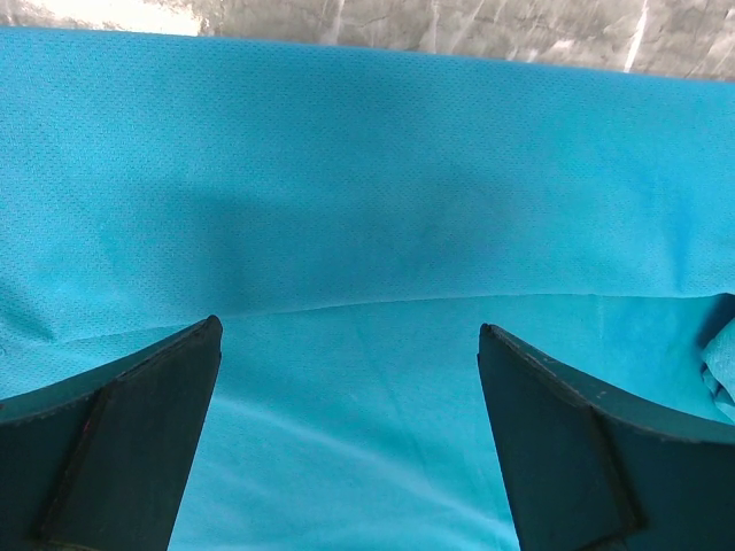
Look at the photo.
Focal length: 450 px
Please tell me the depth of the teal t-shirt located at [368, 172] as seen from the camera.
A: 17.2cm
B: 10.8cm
A
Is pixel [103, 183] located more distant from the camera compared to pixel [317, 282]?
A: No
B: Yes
A
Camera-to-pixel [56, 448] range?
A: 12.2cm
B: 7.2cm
B
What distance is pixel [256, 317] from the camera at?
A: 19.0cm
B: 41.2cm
A
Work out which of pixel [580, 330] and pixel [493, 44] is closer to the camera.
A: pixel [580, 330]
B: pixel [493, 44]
B
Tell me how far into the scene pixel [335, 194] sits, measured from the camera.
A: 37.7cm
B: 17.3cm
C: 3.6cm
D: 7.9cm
B
